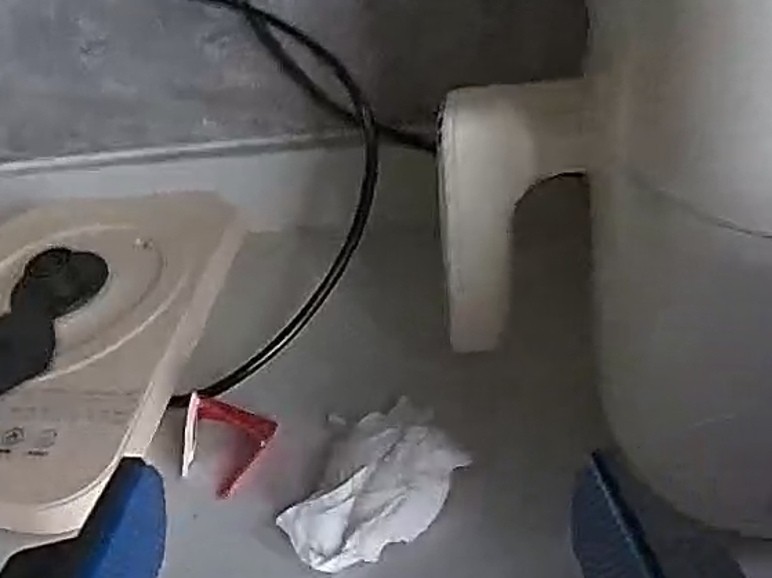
Longest visible extent of the soft white tissue @ <383, 486>? Answer in cm.
Answer: 7.0
Estimate the distance between the camera and the soft white tissue @ <383, 486>. Answer in cm.
Answer: 29.5
